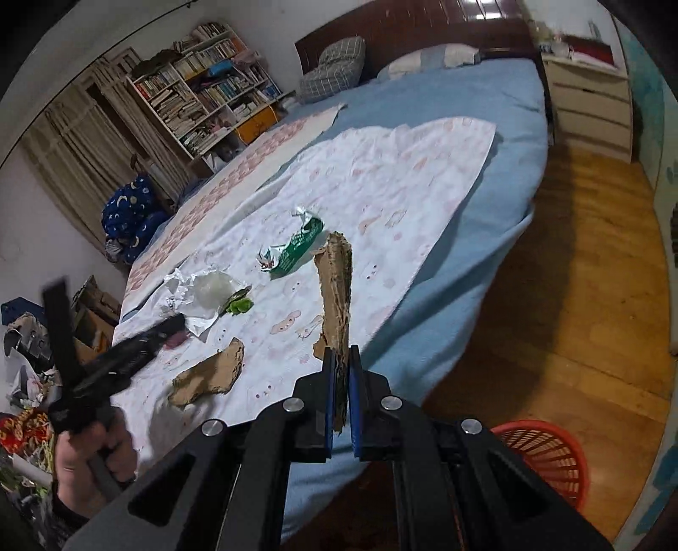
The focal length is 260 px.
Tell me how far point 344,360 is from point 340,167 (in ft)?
1.572

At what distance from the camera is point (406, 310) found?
0.208 meters

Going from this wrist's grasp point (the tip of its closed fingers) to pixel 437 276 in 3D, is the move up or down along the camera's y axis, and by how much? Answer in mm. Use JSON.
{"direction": "up", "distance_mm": 48}

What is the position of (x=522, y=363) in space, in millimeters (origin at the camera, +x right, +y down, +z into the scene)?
(460, 184, 516)

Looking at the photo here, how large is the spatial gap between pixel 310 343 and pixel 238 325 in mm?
121

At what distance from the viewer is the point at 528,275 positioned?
63.1 cm

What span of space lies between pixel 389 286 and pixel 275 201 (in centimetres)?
40.7

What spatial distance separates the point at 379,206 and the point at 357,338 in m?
0.182

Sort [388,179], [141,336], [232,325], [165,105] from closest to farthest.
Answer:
[141,336], [232,325], [388,179], [165,105]

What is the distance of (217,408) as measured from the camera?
197 mm

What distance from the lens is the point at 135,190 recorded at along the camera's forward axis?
1310 millimetres

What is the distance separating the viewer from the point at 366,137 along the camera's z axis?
510mm

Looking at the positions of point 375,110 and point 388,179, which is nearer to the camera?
point 388,179

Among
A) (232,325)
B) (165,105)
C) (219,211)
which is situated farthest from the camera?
(165,105)

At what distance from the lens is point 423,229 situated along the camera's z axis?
236 millimetres

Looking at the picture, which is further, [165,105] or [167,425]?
[165,105]

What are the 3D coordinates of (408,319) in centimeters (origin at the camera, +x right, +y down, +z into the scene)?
(5.7, 2.4, 20.9)

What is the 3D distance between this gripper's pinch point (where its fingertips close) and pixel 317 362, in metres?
0.073

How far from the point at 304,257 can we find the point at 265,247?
12.7 cm

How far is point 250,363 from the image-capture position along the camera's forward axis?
22.5 cm

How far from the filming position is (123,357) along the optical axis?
13.8 centimetres

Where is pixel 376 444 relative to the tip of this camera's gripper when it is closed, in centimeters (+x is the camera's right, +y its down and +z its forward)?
(1.0, 0.9, -6.3)

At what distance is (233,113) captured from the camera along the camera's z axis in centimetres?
186.0

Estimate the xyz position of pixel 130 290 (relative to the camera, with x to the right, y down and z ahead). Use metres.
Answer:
(-0.774, -0.002, 0.734)

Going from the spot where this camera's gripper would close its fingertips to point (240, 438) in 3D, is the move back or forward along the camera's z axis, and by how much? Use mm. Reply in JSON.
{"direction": "back", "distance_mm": 62}

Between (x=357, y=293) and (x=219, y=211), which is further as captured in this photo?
(x=219, y=211)

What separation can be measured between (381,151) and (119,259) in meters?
2.122
